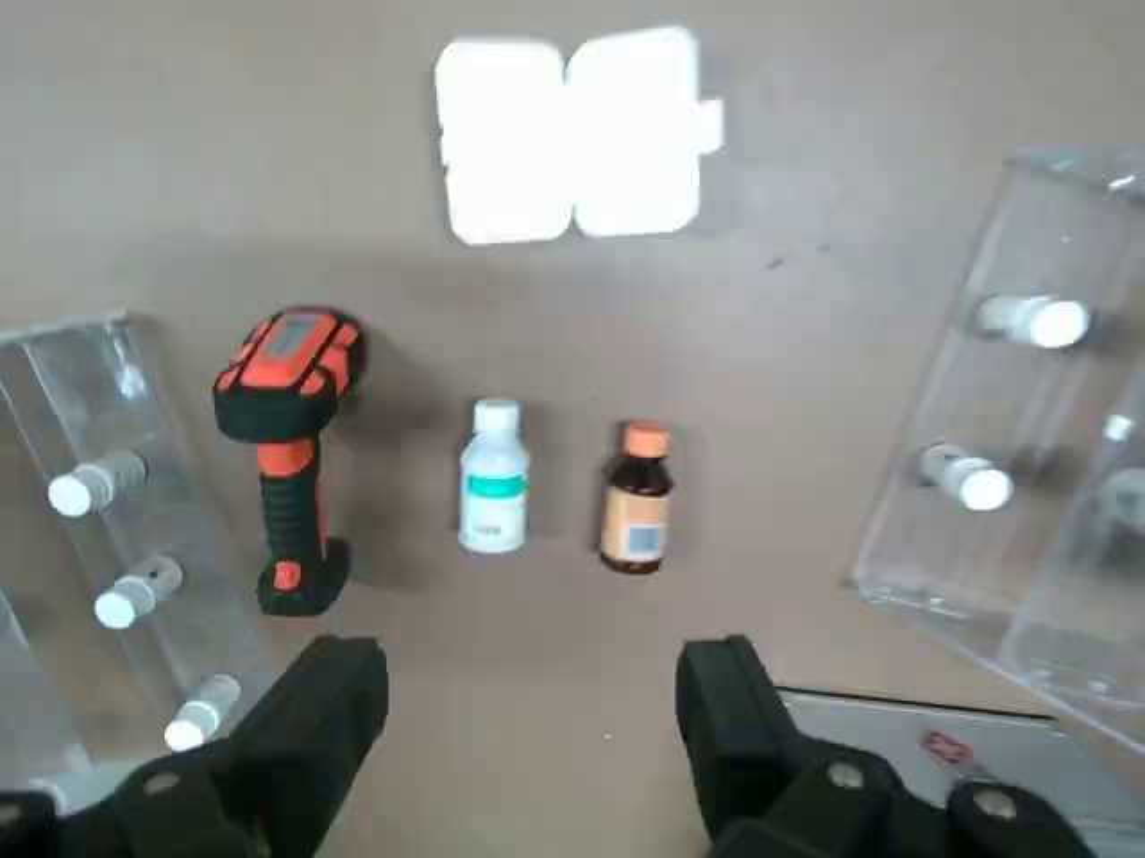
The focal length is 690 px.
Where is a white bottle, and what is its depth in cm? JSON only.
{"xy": [494, 460], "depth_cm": 44.9}
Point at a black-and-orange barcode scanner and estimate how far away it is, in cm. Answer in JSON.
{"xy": [279, 392], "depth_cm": 37.7}
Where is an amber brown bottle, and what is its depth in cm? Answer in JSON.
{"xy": [634, 535], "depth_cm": 45.9}
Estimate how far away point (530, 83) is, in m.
0.403
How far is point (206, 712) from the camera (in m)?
0.503
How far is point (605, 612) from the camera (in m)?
0.520
